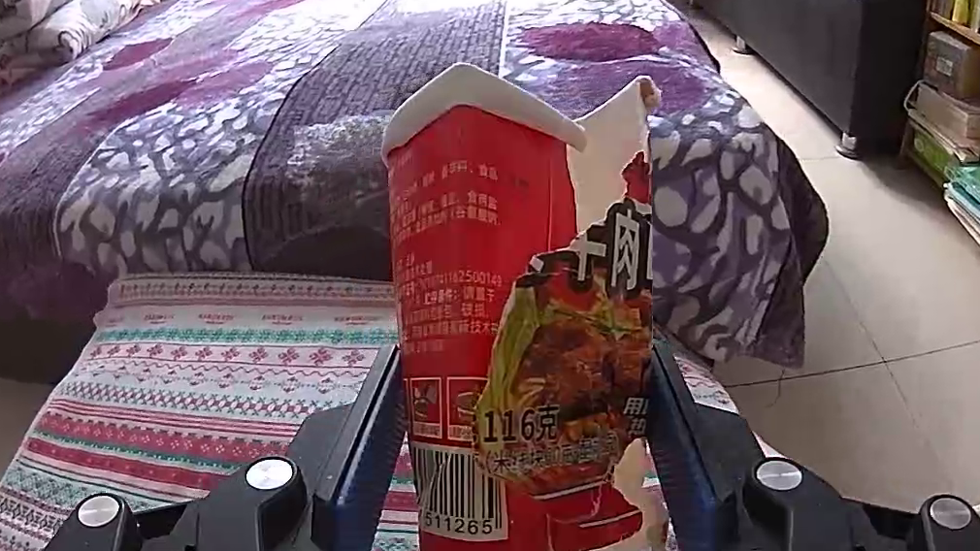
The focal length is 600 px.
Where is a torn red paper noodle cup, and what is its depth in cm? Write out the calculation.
Location: (520, 217)
Edge pixels: (399, 317), (650, 319)
Apparent span = sqrt((650 - 399)^2 + (319 - 317)^2) = 251 px
Physical span: about 4.5 cm
Depth = focal length * physical span / apparent span = 600 * 4.5 / 251 = 10.8 cm
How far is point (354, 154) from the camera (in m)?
0.559
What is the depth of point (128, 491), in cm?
32.9
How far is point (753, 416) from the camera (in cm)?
67.8
